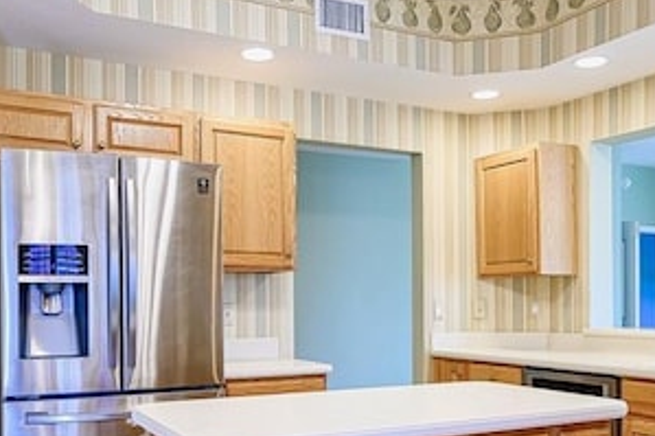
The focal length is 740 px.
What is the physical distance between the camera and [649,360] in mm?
3523

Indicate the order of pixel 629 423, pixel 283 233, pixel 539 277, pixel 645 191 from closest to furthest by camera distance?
pixel 629 423, pixel 283 233, pixel 539 277, pixel 645 191

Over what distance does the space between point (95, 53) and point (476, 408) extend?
260 cm

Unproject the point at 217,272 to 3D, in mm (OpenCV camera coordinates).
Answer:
(-454, 232, 3067)

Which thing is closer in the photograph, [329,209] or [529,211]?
[529,211]

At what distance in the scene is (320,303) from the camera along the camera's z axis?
18.1 ft

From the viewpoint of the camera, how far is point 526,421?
6.07ft

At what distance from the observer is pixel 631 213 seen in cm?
760

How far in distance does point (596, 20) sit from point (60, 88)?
8.22 feet

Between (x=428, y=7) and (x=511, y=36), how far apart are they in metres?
0.44

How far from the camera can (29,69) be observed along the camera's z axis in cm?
358

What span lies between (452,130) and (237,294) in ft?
5.61

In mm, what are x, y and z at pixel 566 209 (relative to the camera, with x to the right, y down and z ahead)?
(1346, -40, 4202)

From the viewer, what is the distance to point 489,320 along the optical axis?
455 cm

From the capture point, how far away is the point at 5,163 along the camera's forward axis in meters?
2.74

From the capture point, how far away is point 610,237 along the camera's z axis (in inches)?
167

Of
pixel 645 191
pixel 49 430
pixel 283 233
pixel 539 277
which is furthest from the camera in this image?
pixel 645 191

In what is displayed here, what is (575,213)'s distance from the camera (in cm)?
423

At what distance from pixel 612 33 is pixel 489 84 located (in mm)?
789

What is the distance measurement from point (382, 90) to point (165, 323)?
1954 millimetres

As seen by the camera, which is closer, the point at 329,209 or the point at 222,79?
the point at 222,79

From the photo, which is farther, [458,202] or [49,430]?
[458,202]

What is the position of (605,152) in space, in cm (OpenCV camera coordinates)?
(158, -36, 428)
